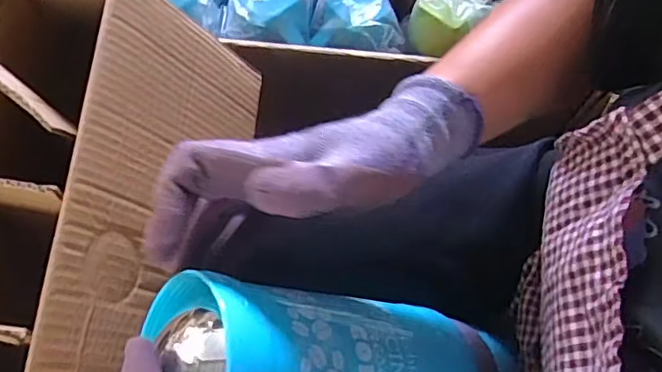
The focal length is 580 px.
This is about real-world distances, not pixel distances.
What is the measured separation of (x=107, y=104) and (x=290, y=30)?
1.024 ft

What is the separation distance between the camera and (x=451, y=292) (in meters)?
0.41

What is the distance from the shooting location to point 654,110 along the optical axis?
0.801ft

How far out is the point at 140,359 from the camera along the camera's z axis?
280 millimetres

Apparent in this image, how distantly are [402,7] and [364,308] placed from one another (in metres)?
0.56

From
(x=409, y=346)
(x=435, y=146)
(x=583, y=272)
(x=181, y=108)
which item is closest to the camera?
(x=583, y=272)

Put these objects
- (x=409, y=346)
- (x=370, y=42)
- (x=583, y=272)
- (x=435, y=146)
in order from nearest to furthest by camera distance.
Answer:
(x=583, y=272)
(x=435, y=146)
(x=409, y=346)
(x=370, y=42)

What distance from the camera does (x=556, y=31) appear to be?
34.8 centimetres

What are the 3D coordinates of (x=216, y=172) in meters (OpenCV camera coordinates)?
(-0.057, -0.007, 0.289)

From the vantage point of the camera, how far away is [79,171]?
41.2 centimetres

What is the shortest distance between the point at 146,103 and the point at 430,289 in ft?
0.90

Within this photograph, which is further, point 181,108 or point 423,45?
point 423,45

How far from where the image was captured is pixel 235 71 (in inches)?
23.38

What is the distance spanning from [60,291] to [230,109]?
25.4 cm

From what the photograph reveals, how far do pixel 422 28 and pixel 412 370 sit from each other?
46.9 centimetres

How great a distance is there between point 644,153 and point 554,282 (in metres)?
0.08

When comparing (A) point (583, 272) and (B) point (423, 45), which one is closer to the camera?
(A) point (583, 272)

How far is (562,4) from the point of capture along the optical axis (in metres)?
0.35

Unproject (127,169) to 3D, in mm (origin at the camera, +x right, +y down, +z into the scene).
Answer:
(-159, -13, 450)

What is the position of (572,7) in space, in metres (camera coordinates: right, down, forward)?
(0.148, -0.110, 0.350)

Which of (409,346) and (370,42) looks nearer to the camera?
(409,346)

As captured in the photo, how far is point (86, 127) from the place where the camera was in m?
0.42

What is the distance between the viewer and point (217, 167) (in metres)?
0.29
